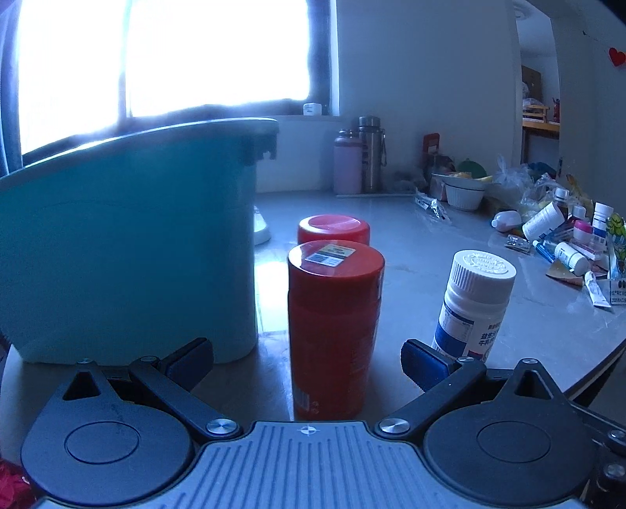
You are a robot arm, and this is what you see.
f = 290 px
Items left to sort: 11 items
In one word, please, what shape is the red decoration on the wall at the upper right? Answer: Heart
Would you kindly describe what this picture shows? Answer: A robot gripper faces a table holding a large teal tub, two red-lidded containers, a white bottle and a cluttered pile of small items, with a bright window behind.
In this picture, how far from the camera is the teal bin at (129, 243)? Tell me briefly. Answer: The teal bin at (129, 243) sits about 14.9 cm away.
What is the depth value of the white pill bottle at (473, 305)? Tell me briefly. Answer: Around 16.9 cm.
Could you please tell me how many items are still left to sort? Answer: There are 11 items left to sort.
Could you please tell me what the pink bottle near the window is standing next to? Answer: A metal flask
